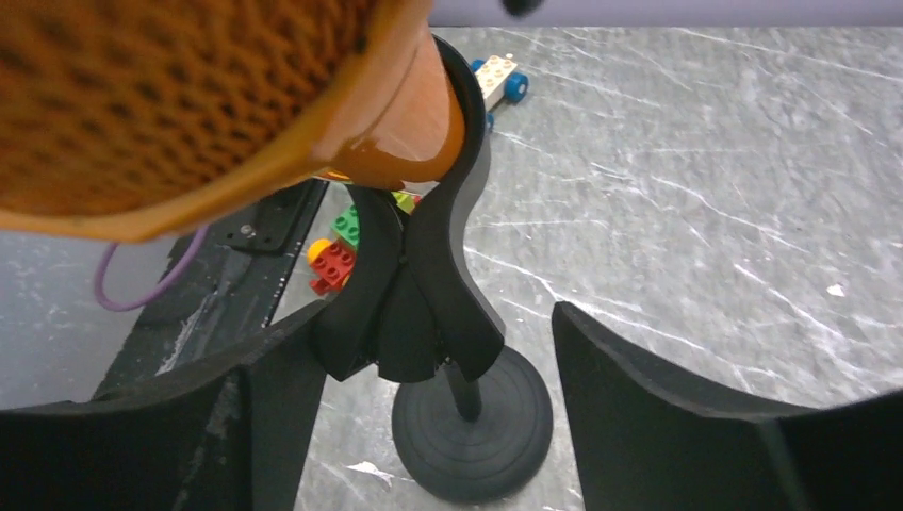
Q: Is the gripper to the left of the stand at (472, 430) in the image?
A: Yes
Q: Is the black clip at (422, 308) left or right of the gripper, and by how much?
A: Left 0.6 centimetres
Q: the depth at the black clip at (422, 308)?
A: About 13.9 centimetres
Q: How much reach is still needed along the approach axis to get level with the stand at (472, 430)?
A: About 2.7 centimetres
